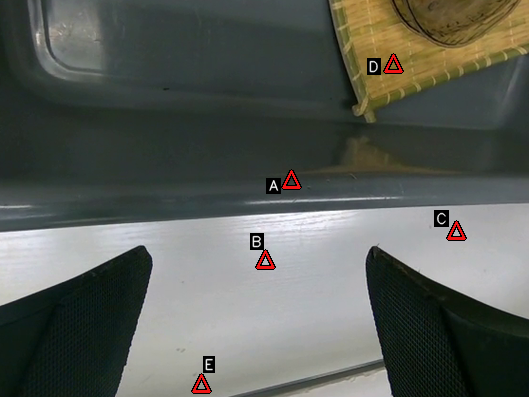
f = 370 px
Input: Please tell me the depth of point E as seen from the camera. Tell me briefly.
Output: It's about 0.396 metres away.
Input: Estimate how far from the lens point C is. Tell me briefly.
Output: About 0.443 metres.
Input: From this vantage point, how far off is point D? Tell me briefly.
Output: About 0.313 metres.
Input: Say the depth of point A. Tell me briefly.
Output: 0.178 metres, roughly.
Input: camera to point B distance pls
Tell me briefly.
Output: The camera is 0.363 metres from point B.
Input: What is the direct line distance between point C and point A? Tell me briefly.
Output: approx 0.347 metres
